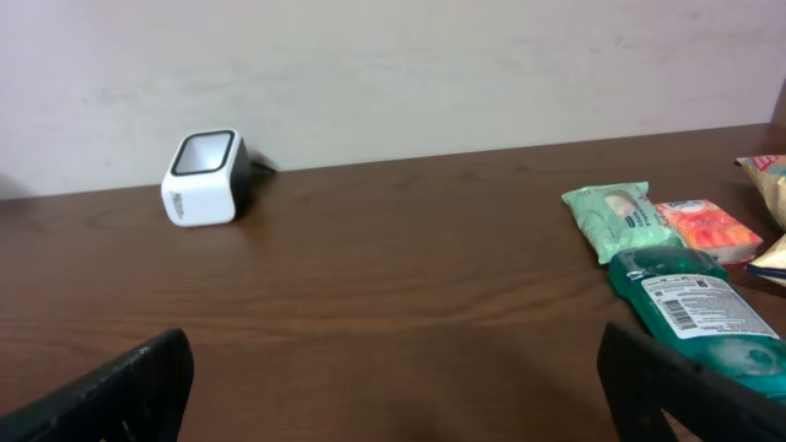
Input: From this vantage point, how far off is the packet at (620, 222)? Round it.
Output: 37 centimetres.
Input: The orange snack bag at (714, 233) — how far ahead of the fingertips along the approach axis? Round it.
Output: 24 centimetres.
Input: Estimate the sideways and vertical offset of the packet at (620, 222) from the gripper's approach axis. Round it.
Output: Right 21 centimetres / down 9 centimetres.
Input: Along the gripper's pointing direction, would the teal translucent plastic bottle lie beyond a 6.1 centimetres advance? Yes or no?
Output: Yes.
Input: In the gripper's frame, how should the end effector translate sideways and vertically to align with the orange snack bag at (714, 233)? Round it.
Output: Right 29 centimetres / down 9 centimetres.
